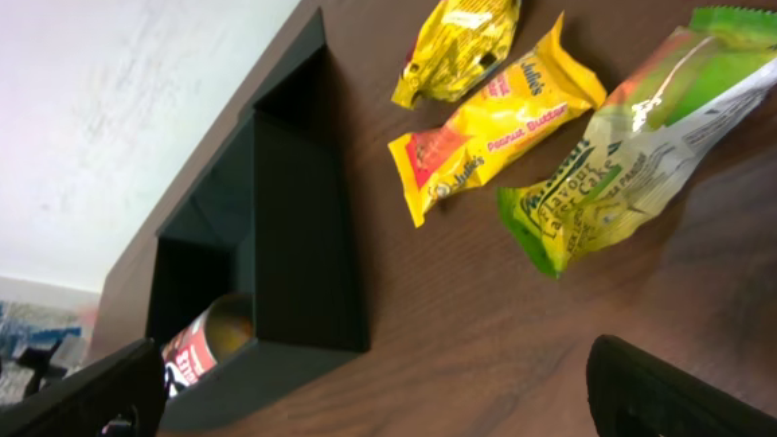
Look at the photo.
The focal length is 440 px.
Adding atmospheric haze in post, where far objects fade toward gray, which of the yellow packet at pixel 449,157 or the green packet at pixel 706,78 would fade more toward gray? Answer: the yellow packet
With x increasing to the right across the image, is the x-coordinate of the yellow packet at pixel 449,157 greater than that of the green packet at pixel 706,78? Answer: no
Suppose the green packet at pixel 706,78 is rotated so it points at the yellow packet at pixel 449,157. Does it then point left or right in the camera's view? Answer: left
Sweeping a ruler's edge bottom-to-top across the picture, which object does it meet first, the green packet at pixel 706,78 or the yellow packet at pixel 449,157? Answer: the yellow packet
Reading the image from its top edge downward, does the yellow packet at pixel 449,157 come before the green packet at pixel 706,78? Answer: no
